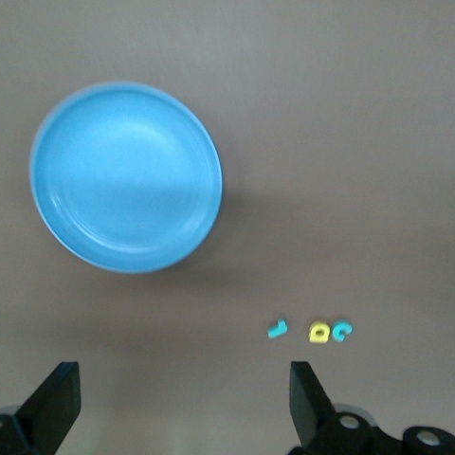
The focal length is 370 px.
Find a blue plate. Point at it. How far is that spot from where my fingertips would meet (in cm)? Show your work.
Where the fingertips would meet: at (185, 370), depth: about 16.4 cm
Blue plate: at (124, 170), depth: about 39.7 cm
Ahead = object depth - fingertip depth = 39.7 - 16.4 = 23.3 cm
Right of the fingertips: about -8.0 cm
Down from the fingertips: about -12.9 cm
Distance = sqrt(ahead^2 + right^2 + down^2) = sqrt(23.3^2 + (-8.0)^2 + (-12.9)^2) = 27.8 cm
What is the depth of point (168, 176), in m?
0.400
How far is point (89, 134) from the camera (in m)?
0.384
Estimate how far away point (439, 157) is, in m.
0.408
